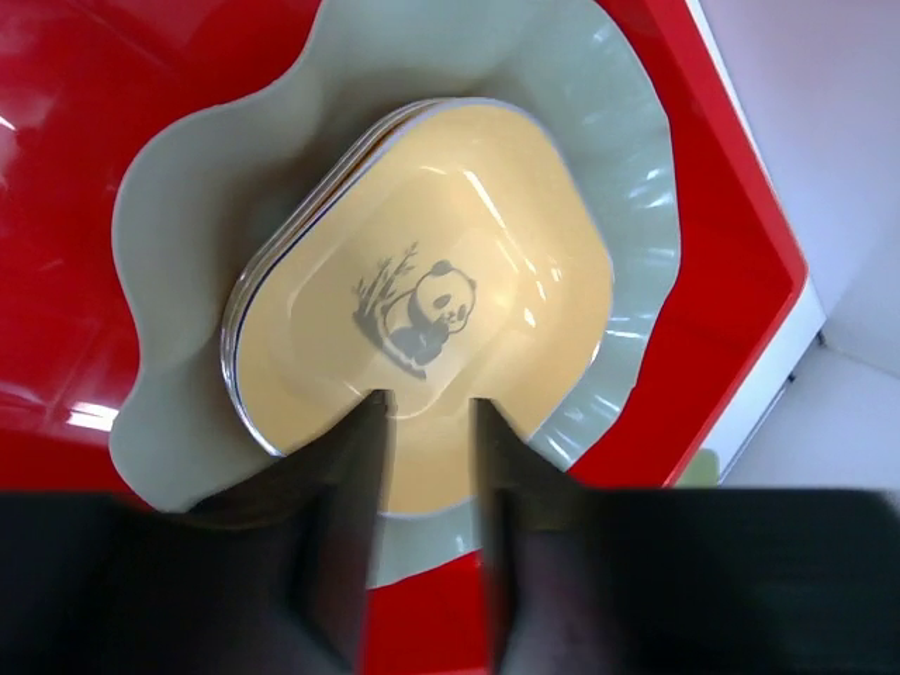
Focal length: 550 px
Q: To get my fingers lined up with the yellow panda dish at <447, 281>, which way and how far do I move sideways? (in cm) Just the number. Count left as positive.
A: -0.4
Q: Along the gripper's pointing direction, would the yellow panda dish at <447, 281> lie beyond a 14 centimetres advance? True or false?
A: False.
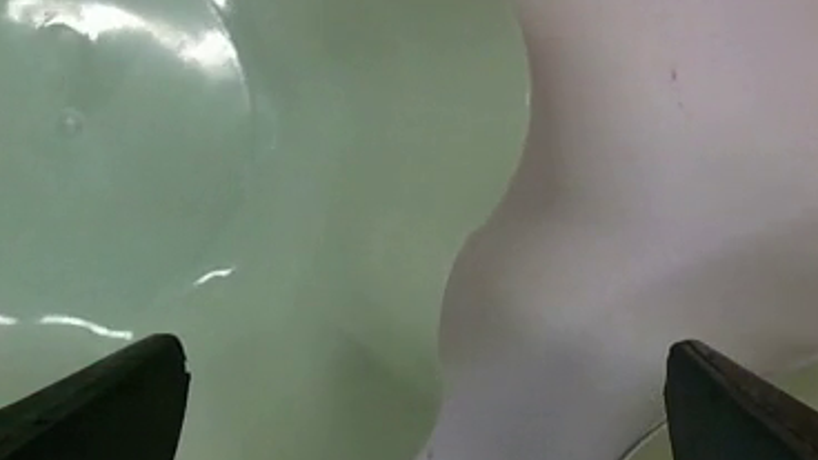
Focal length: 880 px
Q: To get my fingers lined up with the dish at <121, 41>, which way and how far do I move sideways? (in cm) Just the number. Positive means left.
A: 8.1
Q: Along the gripper's pointing direction, would the dish at <121, 41> lie beyond a 21 centimetres advance? True or false?
A: False.
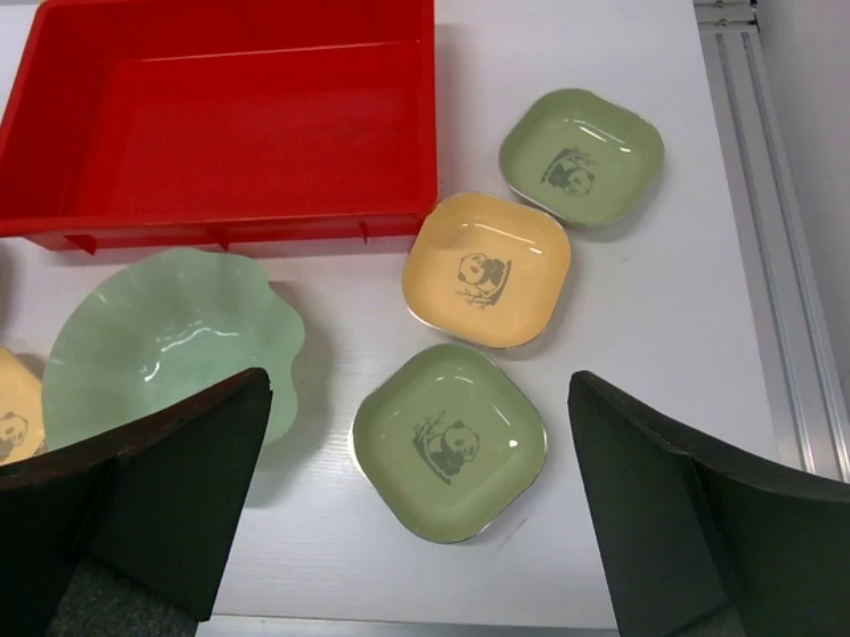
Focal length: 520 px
Q: To get my fingers lined up with the yellow dish at <488, 262>, which way and how far do I move sideways? (in cm) Just the number. Count left as positive.
A: -5.4
Q: Along the gripper's pointing direction, would the yellow dish at <488, 262> lie beyond a 22 centimetres advance? True or false?
A: True.
